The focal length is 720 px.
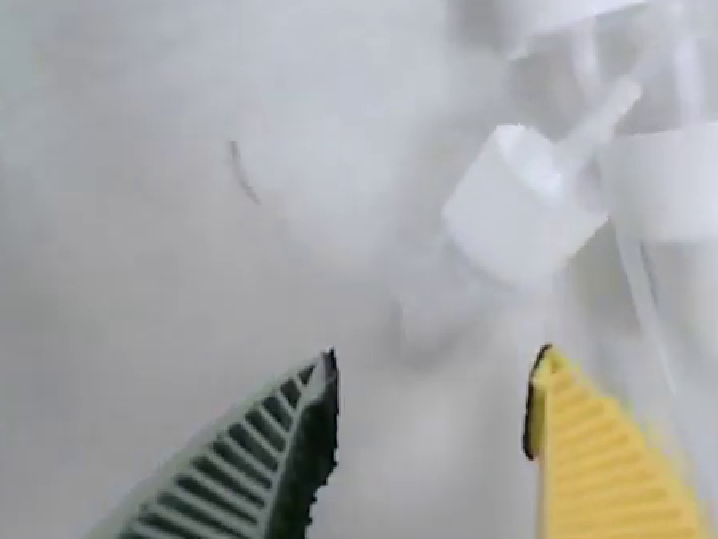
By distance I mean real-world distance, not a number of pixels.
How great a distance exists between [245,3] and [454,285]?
73 millimetres

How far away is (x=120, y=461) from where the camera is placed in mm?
188

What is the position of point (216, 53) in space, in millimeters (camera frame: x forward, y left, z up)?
(155, 30, 46)

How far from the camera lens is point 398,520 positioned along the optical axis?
16.8cm

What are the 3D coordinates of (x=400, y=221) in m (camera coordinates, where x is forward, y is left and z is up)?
(0.150, -0.009, 0.010)

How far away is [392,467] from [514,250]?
2.44 inches

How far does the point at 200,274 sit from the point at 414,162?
0.06 meters

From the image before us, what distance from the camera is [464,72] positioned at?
0.14 meters

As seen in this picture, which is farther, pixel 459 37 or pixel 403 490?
pixel 403 490

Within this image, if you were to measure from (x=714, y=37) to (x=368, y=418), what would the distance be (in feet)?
0.35

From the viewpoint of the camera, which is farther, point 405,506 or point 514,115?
point 405,506

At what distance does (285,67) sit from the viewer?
151mm

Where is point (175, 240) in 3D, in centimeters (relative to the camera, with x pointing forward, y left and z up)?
(16.8, 4.2, 0.7)

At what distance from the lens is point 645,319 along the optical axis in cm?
14.7

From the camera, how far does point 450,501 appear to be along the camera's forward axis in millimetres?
163

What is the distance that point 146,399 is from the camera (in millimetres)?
180

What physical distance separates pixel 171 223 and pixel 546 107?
8.7 centimetres

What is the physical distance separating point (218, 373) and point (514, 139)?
89mm

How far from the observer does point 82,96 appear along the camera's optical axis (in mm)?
168

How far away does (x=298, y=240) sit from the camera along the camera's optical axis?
0.16 meters
